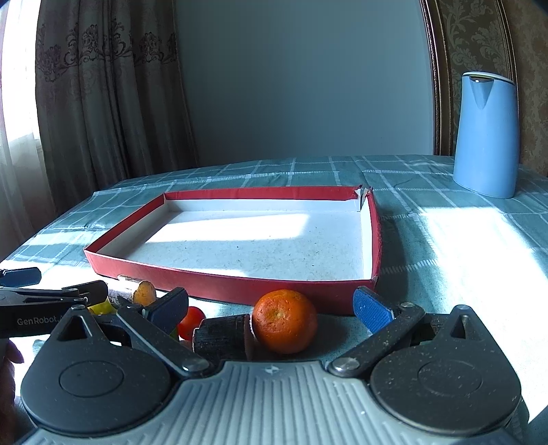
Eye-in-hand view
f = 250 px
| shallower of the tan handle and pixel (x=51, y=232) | Not in this picture |
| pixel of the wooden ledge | No wooden ledge in view |
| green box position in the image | No green box in this image |
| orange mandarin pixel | (x=284, y=320) |
